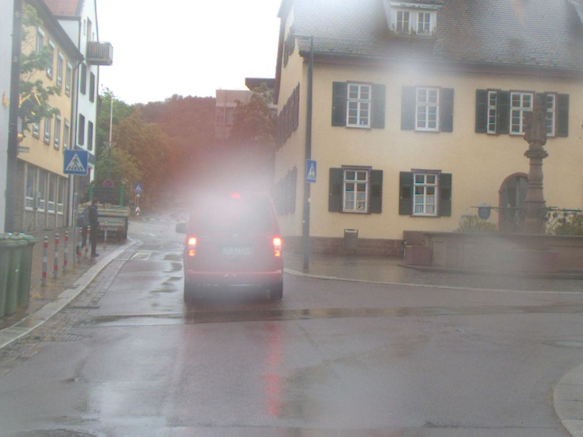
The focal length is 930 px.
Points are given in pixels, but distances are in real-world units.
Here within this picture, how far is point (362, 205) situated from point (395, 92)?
13.9ft

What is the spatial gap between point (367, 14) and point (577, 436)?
31.7 meters

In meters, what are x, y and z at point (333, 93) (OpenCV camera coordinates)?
(1.56, -4.45, 34.85)

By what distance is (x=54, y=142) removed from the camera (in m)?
51.4

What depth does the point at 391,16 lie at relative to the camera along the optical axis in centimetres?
3630

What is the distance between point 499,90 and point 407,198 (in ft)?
17.6

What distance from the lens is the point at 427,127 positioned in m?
35.2

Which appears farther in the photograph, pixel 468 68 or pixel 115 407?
pixel 468 68

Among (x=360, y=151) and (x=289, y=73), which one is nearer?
(x=360, y=151)

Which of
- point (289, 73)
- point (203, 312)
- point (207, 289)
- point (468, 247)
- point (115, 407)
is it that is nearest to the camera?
point (115, 407)

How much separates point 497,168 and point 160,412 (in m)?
29.7

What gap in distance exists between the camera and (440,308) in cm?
1531

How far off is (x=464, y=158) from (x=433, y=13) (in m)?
5.72

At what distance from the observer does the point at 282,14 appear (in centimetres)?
4279

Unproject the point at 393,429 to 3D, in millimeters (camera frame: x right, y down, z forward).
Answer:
(752, 1465, 6810)

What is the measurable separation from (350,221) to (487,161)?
18.8 feet

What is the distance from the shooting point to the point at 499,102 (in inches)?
1396

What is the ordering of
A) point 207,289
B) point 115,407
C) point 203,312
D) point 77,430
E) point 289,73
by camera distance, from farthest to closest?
point 289,73, point 207,289, point 203,312, point 115,407, point 77,430

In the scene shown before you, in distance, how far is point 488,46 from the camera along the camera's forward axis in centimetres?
3607

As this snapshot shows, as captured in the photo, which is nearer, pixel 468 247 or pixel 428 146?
pixel 468 247

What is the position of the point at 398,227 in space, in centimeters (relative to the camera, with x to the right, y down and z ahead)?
(400, 32, 3491)

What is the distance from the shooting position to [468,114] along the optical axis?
35.3 metres

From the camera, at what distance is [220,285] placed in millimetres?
15899
